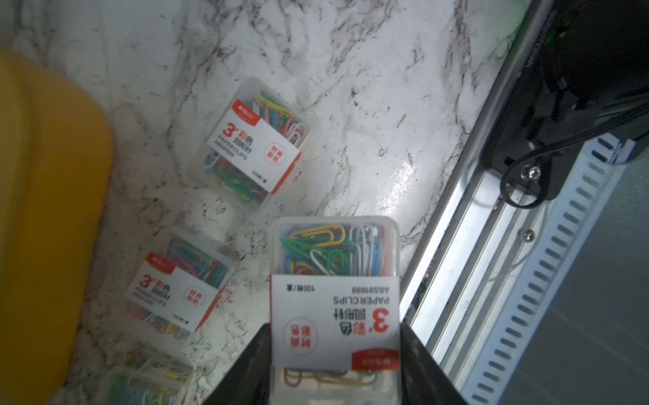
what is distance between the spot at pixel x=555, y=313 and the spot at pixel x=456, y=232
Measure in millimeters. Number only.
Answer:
122
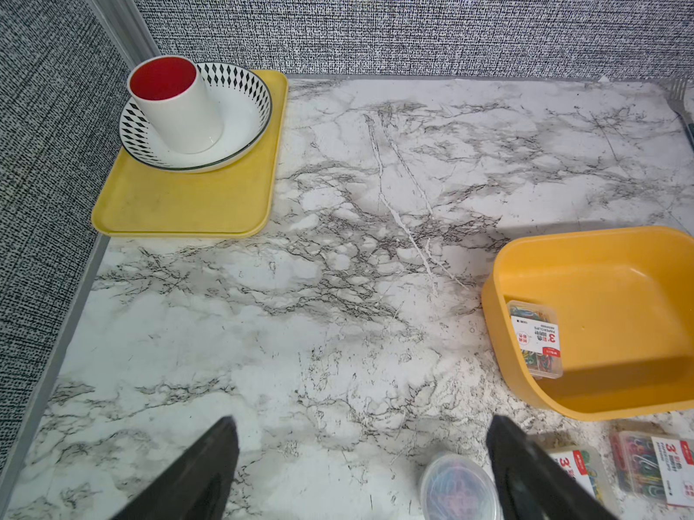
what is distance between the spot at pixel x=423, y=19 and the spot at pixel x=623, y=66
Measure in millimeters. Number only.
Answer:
366
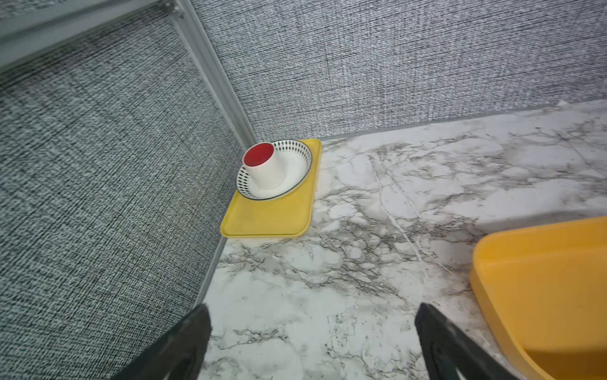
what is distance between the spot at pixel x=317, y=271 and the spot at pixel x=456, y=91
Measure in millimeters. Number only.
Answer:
518
